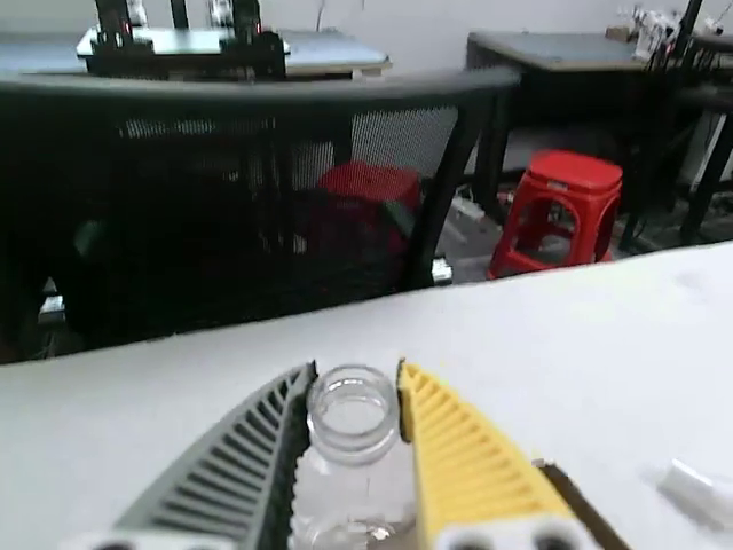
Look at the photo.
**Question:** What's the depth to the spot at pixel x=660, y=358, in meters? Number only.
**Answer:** 0.42

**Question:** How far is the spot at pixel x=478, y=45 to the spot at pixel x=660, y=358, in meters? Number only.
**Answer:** 2.28

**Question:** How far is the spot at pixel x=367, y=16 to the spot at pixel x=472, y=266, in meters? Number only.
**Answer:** 1.16

